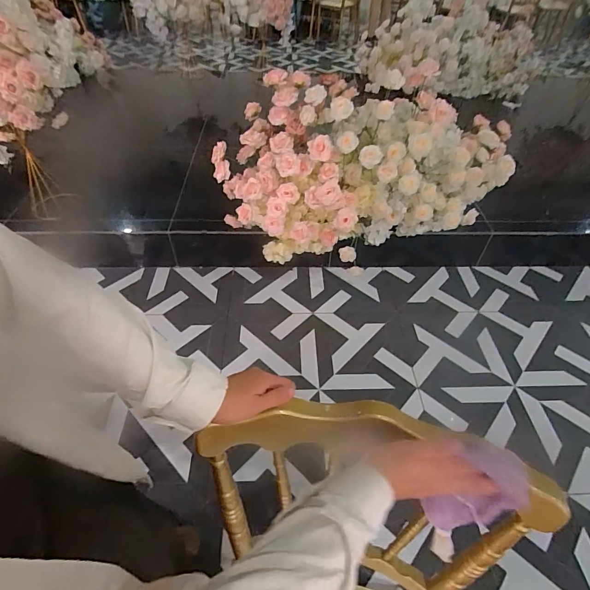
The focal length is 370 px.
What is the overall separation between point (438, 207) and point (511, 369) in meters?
0.815

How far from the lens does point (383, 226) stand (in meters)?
1.679

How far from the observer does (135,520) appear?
0.592 metres

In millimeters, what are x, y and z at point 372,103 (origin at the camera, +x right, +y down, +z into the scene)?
(349, -867, 1658)

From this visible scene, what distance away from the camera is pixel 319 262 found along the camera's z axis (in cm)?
191.5

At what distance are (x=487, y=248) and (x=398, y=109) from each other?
933 millimetres

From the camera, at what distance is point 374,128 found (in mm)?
1768

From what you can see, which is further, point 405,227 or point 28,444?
point 405,227

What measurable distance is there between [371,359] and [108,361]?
133.8 centimetres

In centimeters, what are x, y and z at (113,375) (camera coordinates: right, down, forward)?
(-18.3, 8.1, 37.0)

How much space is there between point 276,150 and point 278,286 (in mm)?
636

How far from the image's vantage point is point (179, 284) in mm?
1807

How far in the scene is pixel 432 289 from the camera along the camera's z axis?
192.3 centimetres

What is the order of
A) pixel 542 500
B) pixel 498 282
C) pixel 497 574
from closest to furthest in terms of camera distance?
pixel 542 500 < pixel 497 574 < pixel 498 282

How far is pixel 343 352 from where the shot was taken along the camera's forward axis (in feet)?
5.217

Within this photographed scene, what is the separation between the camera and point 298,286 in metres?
1.842

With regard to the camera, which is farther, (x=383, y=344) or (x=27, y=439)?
(x=383, y=344)

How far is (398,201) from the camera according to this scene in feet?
5.273

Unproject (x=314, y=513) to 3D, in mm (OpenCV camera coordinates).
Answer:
(18, 205, 344)

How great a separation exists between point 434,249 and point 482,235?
0.871 ft

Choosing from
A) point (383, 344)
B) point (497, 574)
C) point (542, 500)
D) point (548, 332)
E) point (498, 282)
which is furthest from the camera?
point (498, 282)

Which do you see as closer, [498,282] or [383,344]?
[383,344]

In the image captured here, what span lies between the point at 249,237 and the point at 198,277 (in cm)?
33.5
